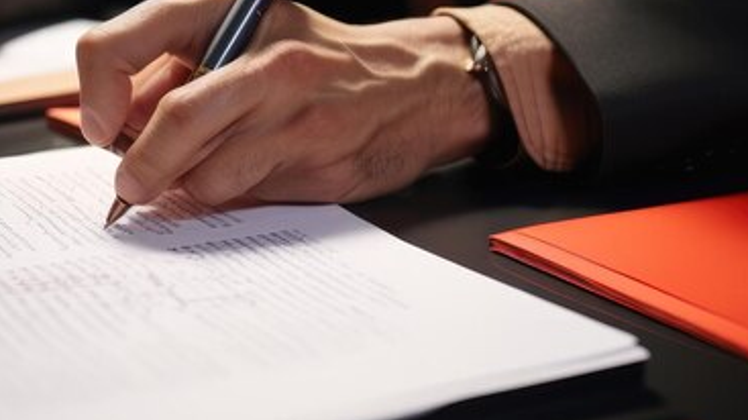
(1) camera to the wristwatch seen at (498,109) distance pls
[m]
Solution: The depth is 0.875 meters.
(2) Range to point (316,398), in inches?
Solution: That's 25.4 inches.
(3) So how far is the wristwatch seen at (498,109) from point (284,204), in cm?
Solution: My estimate is 10.5 centimeters.
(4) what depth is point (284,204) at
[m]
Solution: The camera is 0.822 meters from point (284,204).
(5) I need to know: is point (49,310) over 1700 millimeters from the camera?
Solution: No.
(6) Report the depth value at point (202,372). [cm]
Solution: Its depth is about 65.6 centimeters.
